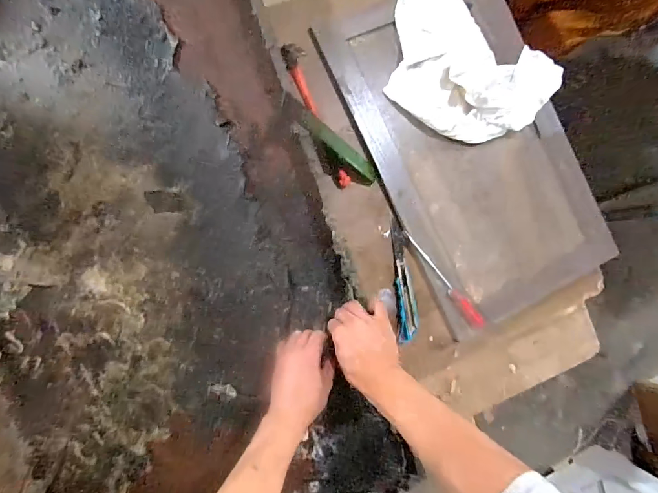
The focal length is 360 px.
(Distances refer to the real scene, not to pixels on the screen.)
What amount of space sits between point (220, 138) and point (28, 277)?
0.38m

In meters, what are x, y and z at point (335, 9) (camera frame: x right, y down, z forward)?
(0.011, -0.440, 0.654)

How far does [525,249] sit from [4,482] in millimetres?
979

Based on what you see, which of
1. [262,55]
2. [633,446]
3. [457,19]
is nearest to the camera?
[262,55]

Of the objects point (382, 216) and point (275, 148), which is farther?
point (382, 216)

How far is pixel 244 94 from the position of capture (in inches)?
22.90

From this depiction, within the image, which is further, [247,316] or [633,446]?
[633,446]

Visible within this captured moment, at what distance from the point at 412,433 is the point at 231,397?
12.49 inches

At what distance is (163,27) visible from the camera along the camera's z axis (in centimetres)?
57.2

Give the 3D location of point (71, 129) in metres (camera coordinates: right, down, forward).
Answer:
(-0.420, -0.191, 0.572)

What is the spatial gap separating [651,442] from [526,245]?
129.1 centimetres

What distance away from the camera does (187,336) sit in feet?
1.98

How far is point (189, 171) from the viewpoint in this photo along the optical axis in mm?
596

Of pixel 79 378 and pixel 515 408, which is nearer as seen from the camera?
pixel 79 378

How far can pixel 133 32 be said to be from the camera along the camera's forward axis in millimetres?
573

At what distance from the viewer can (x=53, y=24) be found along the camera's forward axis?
56.0 centimetres

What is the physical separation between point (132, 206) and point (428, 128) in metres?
0.54

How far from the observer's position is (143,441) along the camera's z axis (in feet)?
1.95

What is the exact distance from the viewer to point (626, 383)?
4.858 ft

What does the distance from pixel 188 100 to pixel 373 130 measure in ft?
1.07

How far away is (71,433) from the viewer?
22.48 inches

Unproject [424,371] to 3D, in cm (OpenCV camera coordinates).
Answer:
(18.4, 24.1, 70.5)

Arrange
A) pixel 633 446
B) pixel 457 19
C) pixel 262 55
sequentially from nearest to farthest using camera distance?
pixel 262 55 < pixel 457 19 < pixel 633 446
